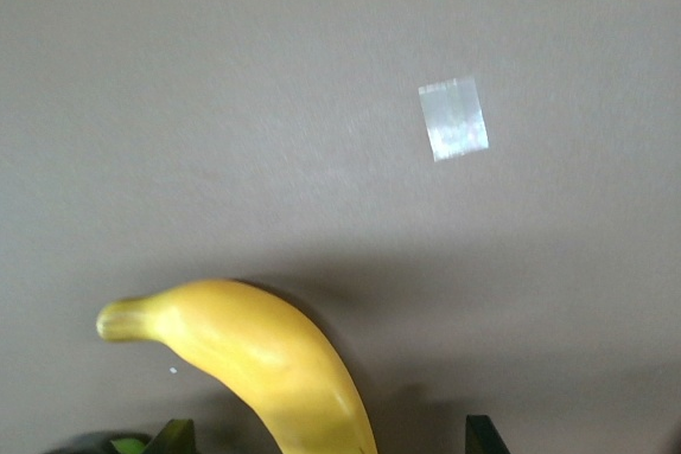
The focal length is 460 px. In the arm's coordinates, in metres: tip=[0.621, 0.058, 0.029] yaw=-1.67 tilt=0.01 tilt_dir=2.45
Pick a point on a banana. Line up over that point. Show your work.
Banana: pixel (237, 332)
Going straight down, the gripper lands at: (333, 427)
Error right in the image ~ -0.035 m
Error up in the image ~ 0.034 m
Image right, in the arm's axes = (cos(yaw), sin(yaw)) = (cos(-1.67), sin(-1.67)) = (-0.099, -0.995)
Image up, in the arm's axes = (-sin(yaw), cos(yaw)) = (0.995, -0.099)
Move = error right * image right + error up * image up = -0.035 * (-0.099, -0.995) + 0.034 * (0.995, -0.099) = (0.037, 0.031) m
Goal = tip + move = (0.621, 0.058) + (0.037, 0.031) = (0.658, 0.089) m
Length of the move = sqrt(0.037**2 + 0.031**2) = 0.048 m
Lined up before moving (within 0.02 m)? 0.048 >= 0.02, so no
